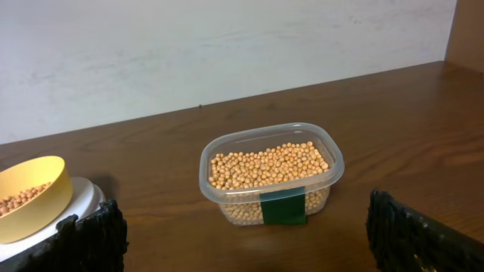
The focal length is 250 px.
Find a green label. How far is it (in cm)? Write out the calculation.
Location: (283, 210)
Endpoints: (261, 208), (304, 205)
Apparent size = sqrt((304 - 261)^2 + (208 - 205)^2) = 43 px
Real size ≈ 4.6 cm
Distance from the camera = focal length * real size / apparent size = 250 * 4.6 / 43 = 26.7 cm
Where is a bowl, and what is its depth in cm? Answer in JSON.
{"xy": [42, 170], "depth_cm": 34.1}
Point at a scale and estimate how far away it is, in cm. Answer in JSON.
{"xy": [88, 196], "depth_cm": 33.0}
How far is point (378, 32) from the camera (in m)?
0.564
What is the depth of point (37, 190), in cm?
33.5
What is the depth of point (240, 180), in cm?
28.6
